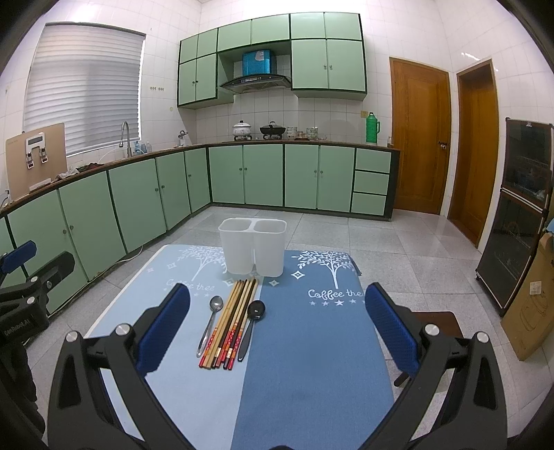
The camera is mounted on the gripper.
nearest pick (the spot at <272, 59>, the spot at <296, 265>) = the spot at <296, 265>
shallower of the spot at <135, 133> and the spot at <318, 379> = the spot at <318, 379>
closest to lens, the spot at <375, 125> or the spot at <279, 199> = the spot at <375, 125>
